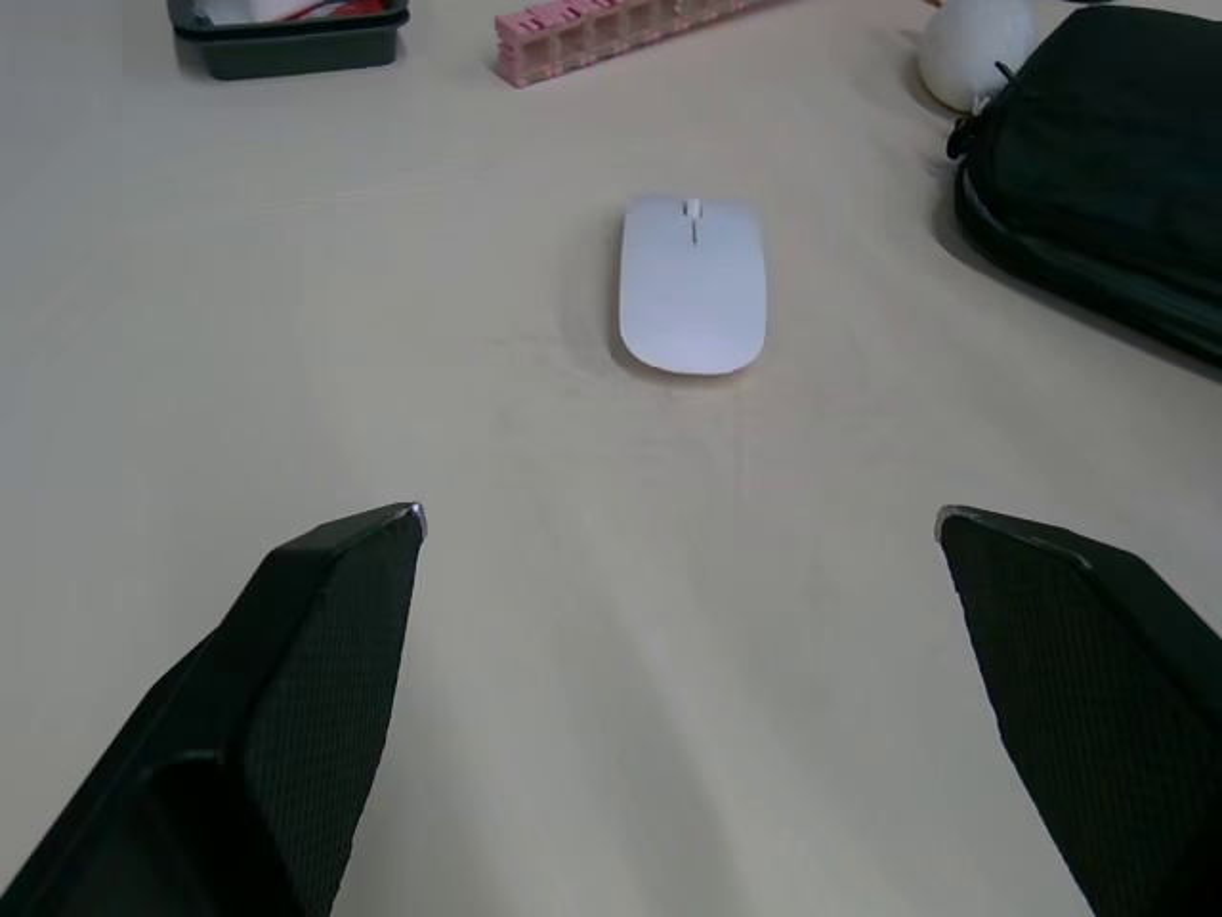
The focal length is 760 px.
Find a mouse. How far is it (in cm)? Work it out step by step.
Location: (692, 285)
Endpoints: (617, 286), (766, 286)
Apparent size = 766 - 617 = 149 px
True size ~ 5.7 cm
Depth = focal length * true size / apparent size = 760 * 5.7 / 149 = 29.1 cm
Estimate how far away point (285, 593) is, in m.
0.069
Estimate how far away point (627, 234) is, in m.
0.302
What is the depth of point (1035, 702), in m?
0.079
